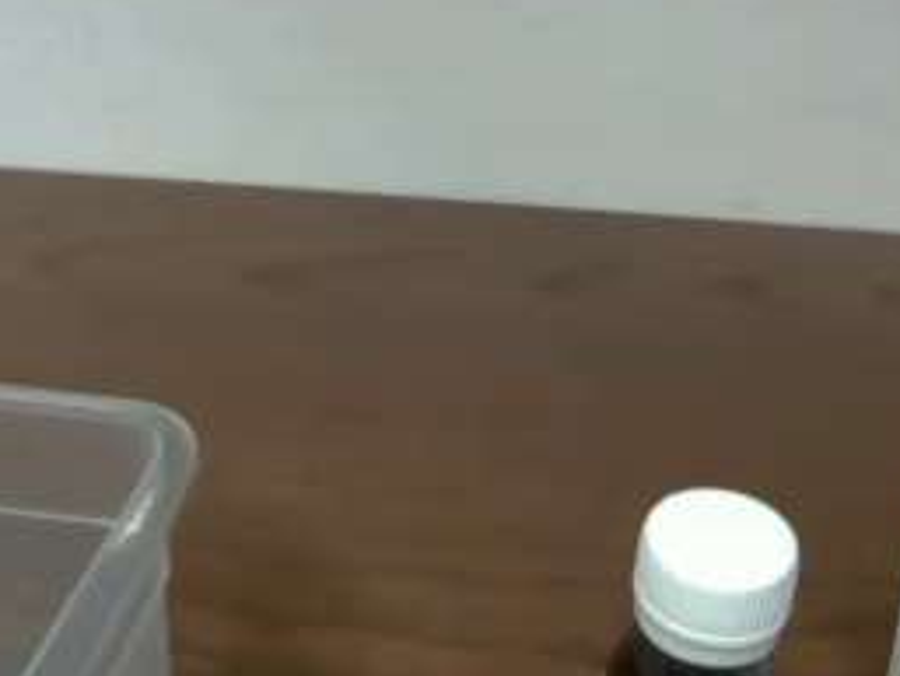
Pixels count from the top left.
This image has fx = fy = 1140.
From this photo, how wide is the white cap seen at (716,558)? 2.7 centimeters.
